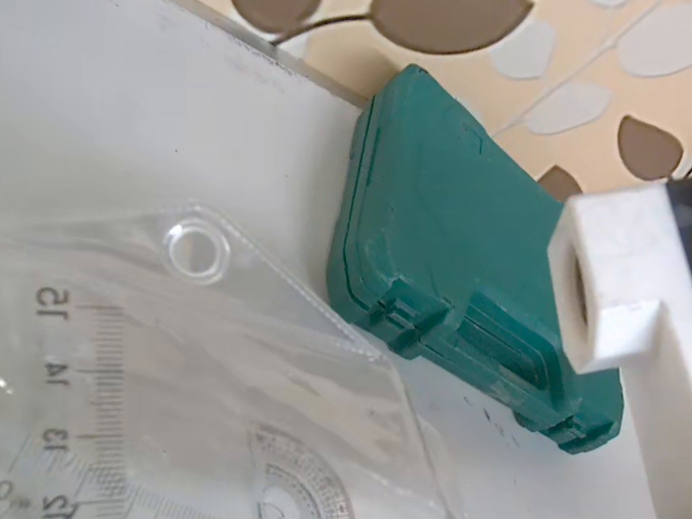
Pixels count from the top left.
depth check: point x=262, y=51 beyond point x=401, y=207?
yes
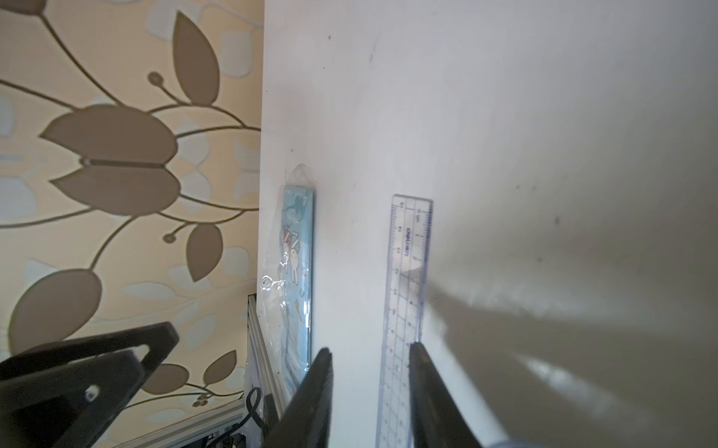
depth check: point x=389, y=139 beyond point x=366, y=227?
no
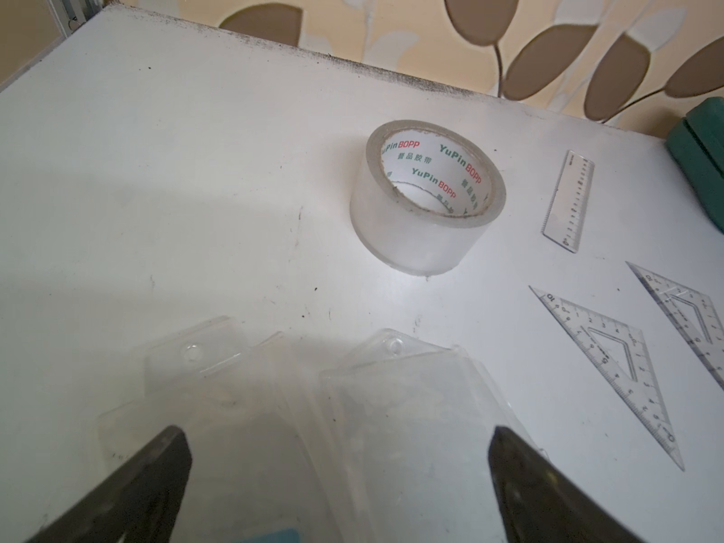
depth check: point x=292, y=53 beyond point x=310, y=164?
yes
